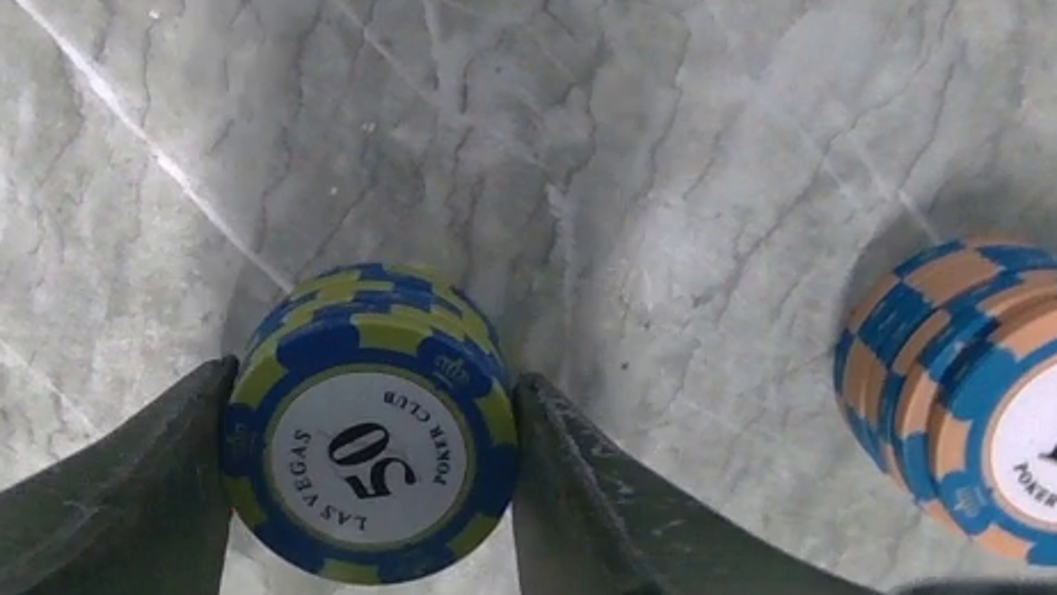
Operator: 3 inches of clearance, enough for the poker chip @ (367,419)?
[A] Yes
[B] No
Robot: [A] Yes
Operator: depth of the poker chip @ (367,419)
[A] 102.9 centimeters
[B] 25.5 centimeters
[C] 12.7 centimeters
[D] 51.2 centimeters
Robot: [C] 12.7 centimeters
